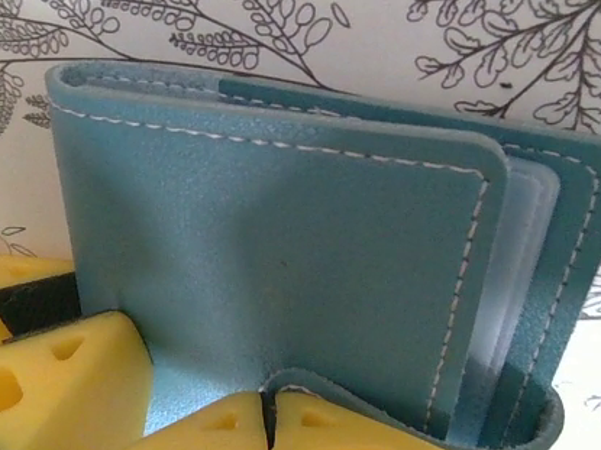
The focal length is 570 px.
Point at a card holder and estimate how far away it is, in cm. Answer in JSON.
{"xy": [275, 227], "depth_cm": 7.9}
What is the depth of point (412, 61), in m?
0.079
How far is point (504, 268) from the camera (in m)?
0.076
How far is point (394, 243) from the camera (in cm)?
7.4
